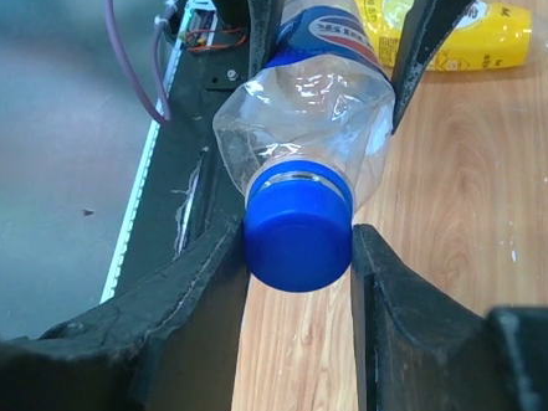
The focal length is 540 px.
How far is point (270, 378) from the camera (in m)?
0.414
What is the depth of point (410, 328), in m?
0.075
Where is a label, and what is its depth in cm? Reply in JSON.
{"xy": [322, 31], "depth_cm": 22.9}
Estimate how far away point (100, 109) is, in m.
0.569
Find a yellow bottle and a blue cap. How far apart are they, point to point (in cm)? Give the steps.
Yellow bottle: pixel (501, 35), depth ≈ 44.8 cm
Blue cap: pixel (300, 214), depth ≈ 13.1 cm
Gap in the image plane ≈ 20.1 cm
Depth gap = 44.8 − 13.1 = 31.7 cm
Total distance = √(gap in the image plane² + depth gap²) = √(20.1² + 31.7²) = 37.5 cm
